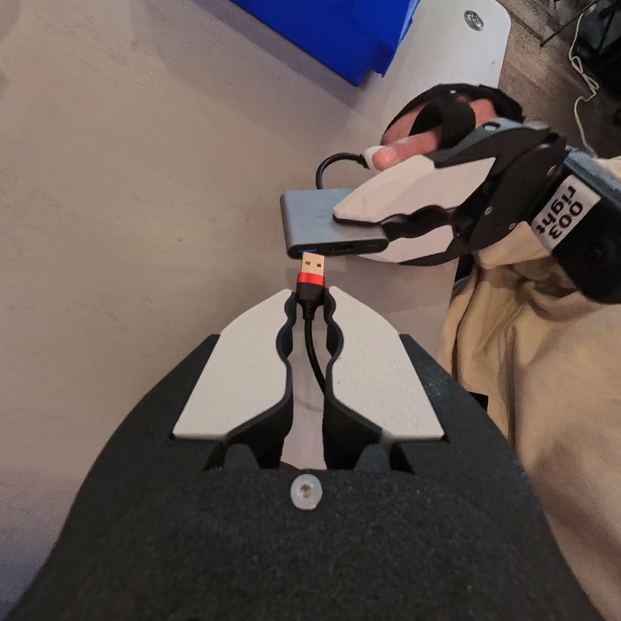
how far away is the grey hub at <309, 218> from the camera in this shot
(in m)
Approximately 0.152 metres.

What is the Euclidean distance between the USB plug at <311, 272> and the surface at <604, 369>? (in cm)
Approximately 33.5 centimetres.

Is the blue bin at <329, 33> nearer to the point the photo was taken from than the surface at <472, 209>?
No.

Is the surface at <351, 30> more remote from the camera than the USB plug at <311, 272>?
Yes.

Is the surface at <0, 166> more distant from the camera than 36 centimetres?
No.

